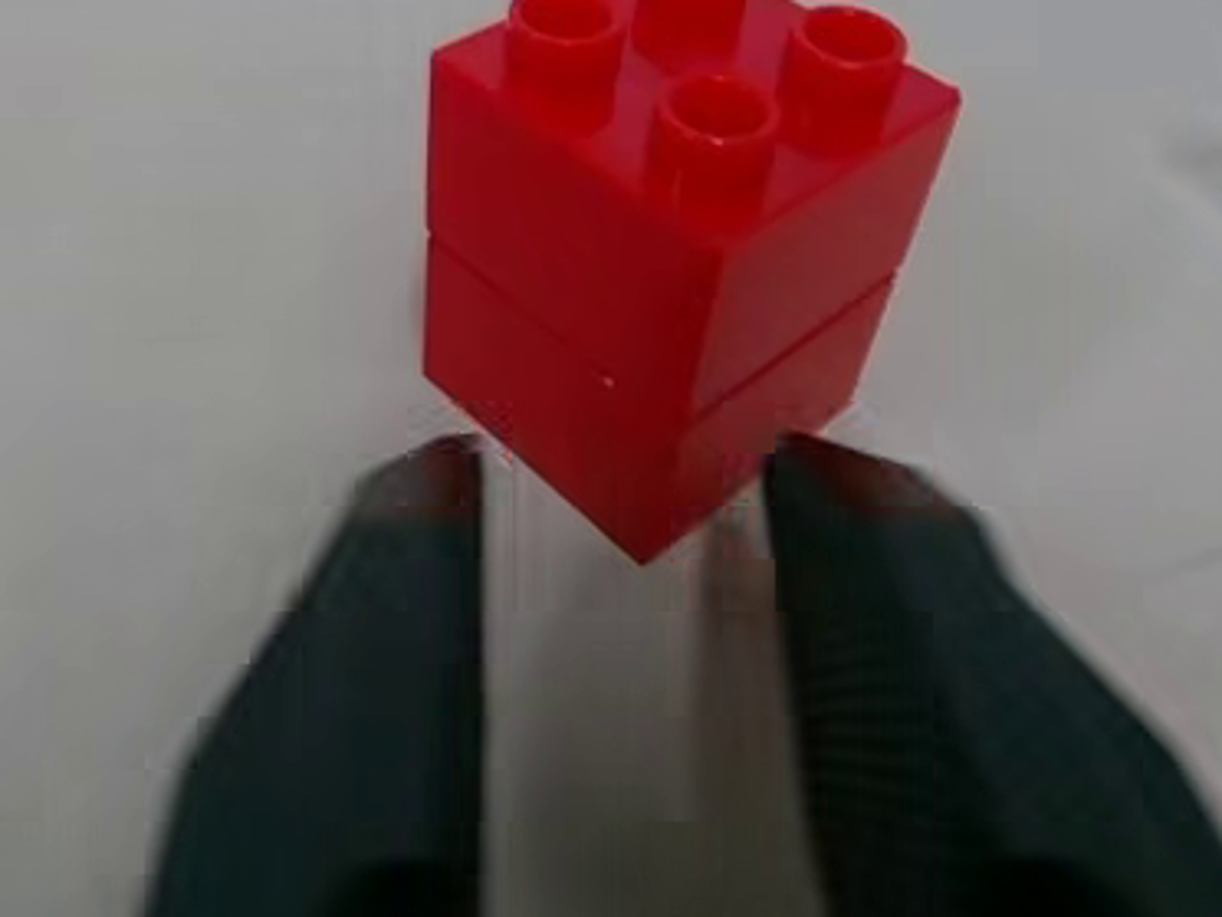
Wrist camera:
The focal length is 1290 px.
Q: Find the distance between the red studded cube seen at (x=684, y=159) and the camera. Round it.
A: Approximately 8 centimeters.
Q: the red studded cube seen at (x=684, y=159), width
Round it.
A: Approximately 4 centimeters.
